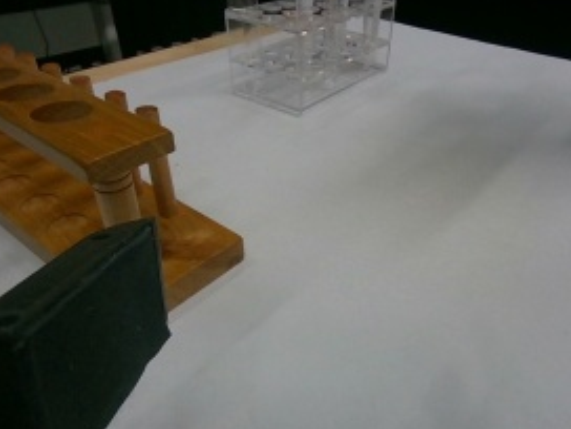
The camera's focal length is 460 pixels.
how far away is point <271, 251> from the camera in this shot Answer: 25 cm.
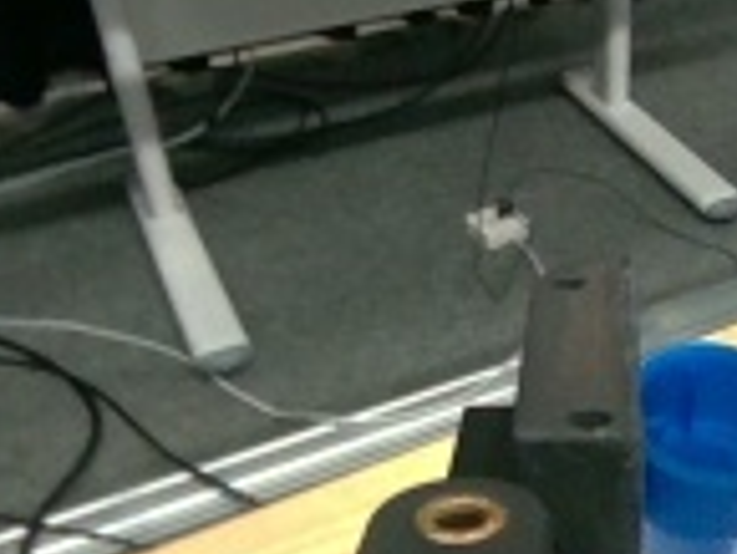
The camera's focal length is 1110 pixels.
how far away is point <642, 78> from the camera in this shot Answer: 198 cm.
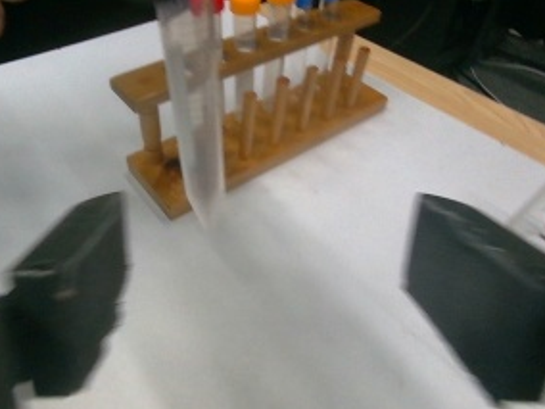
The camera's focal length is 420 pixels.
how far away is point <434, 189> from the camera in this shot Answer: 34 cm.
